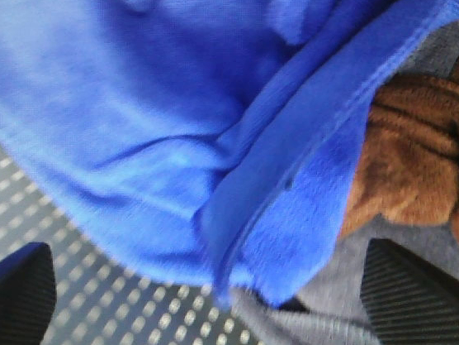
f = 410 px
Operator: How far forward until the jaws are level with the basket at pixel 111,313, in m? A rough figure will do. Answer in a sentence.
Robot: The forward distance from the fingertips along the approach axis to the basket at pixel 111,313 is 0.06 m.
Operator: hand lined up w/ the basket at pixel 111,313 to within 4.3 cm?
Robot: No
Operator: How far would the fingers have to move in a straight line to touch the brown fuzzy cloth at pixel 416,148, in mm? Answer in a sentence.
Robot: The Euclidean distance from the gripper fingertips to the brown fuzzy cloth at pixel 416,148 is 99 mm.
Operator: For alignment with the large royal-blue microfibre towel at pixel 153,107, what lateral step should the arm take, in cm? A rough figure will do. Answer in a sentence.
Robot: Seen from the wrist camera, the large royal-blue microfibre towel at pixel 153,107 is offset from the fingertips by 2 cm left.
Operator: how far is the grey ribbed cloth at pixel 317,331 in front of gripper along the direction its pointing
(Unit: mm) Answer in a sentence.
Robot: Along where the gripper points, the separation between its tips and the grey ribbed cloth at pixel 317,331 is 50 mm.
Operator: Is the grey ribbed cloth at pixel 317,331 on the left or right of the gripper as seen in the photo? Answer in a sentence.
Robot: Relative to the gripper, the grey ribbed cloth at pixel 317,331 is on the right.
